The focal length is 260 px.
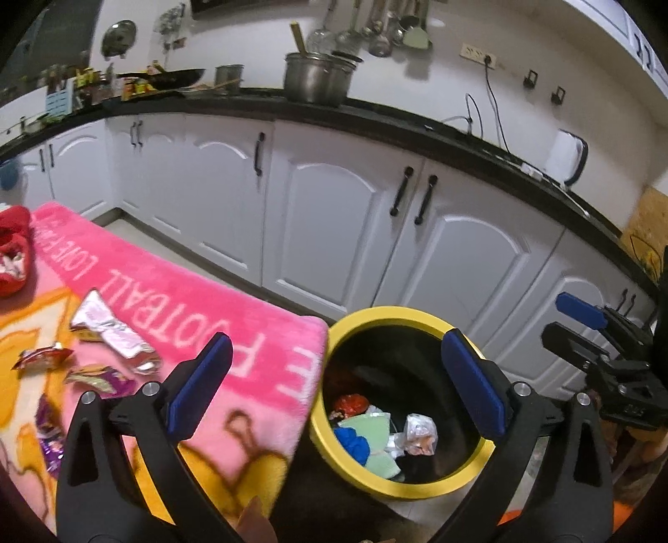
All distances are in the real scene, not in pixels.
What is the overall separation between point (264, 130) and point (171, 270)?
19.38 inches

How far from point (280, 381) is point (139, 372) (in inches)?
4.95

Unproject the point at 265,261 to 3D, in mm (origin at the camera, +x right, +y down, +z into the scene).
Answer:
(-233, -13, 857)

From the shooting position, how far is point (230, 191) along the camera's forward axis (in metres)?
0.760

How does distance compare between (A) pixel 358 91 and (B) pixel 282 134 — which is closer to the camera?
(B) pixel 282 134

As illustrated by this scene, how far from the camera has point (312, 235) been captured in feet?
2.383

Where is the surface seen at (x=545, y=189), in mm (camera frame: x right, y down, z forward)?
(463, -167, 404)

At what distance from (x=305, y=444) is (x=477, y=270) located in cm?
56.5

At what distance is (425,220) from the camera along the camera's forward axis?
57.7cm

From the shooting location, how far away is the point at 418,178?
53.3 cm

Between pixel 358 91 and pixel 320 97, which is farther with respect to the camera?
pixel 358 91

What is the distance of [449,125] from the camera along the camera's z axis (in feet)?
2.800

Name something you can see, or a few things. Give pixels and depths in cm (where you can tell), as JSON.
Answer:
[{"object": "pink blanket", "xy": [200, 317], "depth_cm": 23.8}, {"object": "silver wrapper", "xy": [110, 328]}, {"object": "yellow-rimmed bin", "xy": [400, 417], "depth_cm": 42.2}]

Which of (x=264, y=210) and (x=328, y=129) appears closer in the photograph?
(x=328, y=129)

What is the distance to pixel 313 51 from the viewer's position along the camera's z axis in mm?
855

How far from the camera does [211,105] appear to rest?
1.989ft

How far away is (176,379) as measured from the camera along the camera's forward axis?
7.0 centimetres

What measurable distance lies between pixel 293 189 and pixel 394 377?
20.62 inches
